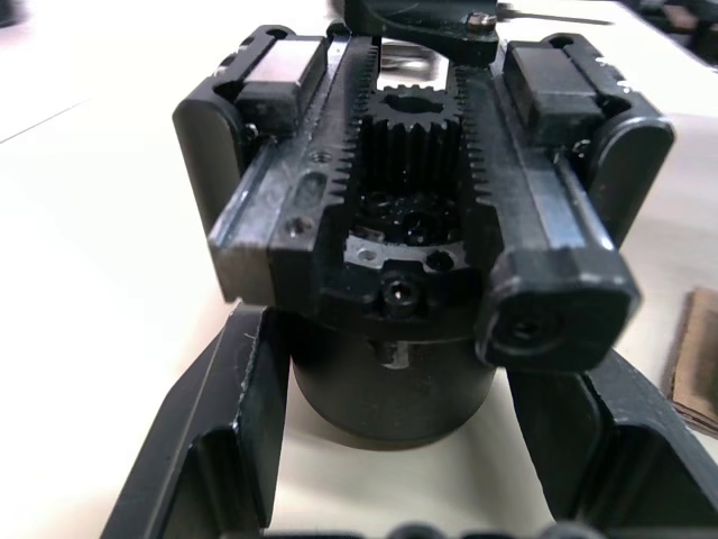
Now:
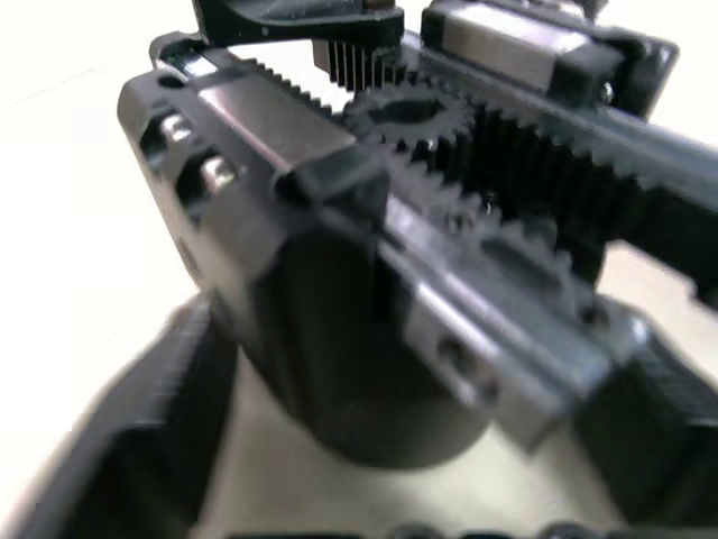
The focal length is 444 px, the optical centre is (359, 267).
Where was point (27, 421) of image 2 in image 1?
[66, 438]
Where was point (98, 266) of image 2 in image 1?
[80, 305]
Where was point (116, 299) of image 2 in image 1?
[112, 326]
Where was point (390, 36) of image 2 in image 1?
moved
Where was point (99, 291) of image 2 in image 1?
[91, 323]
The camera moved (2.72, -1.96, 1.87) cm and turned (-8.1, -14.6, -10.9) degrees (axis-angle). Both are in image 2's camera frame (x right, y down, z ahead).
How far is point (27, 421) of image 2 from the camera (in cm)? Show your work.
In image 1: (66, 438)
Lens distortion: small
Corrected for the turn = (66, 438) rotated by (8.1, 14.6, 10.9) degrees = (197, 314)
Parallax in x = 197 − 27 = 170 px
Pixels from centre = 197 − 359 = -162 px
Depth = (focal length × move right − pixels from centre × move ahead) ÷ parallax = (444 × 2.72 − (-162) × 1.87) ÷ 170 = (1207.68 − (-302.94)) ÷ 170 = 1510.62 ÷ 170 = 8.9 cm
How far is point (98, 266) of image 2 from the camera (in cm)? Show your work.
In image 1: (80, 305)
Lens distortion: small
Corrected for the turn = (80, 305) rotated by (8.1, 14.6, 10.9) degrees = (221, 204)
Parallax in x = 221 − 98 = 123 px
Pixels from centre = 221 − 359 = -138 px
Depth = (focal length × move right − pixels from centre × move ahead) ÷ parallax = (444 × 2.72 − (-138) × 1.87) ÷ 123 = (1207.68 − (-258.06)) ÷ 123 = 1465.74 ÷ 123 = 11.9 cm
